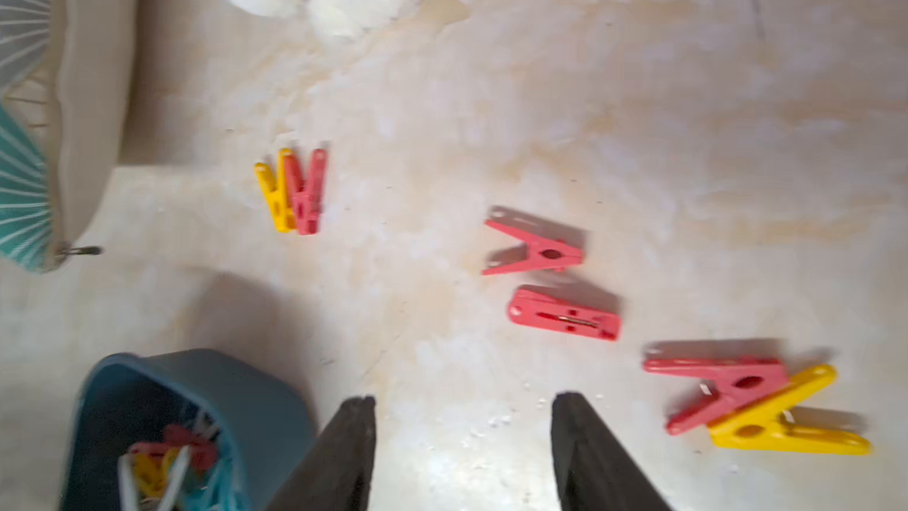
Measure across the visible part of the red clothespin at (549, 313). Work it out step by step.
Physical size ≈ 5.7 cm
Edges: (510, 302), (618, 334)
Apparent size = √((618 − 510)² + (334 − 302)²) = 113 px
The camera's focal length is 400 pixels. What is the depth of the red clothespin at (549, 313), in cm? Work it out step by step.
Distance from the camera = focal length × physical size / apparent size = 400 × 5.7 / 113 = 20.2 cm
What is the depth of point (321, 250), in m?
0.28
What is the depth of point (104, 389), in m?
0.27
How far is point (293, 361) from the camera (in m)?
0.28
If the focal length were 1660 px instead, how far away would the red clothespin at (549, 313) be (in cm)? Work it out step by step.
Distance from the camera = focal length × physical size / apparent size = 1660 × 5.7 / 113 = 83.7 cm
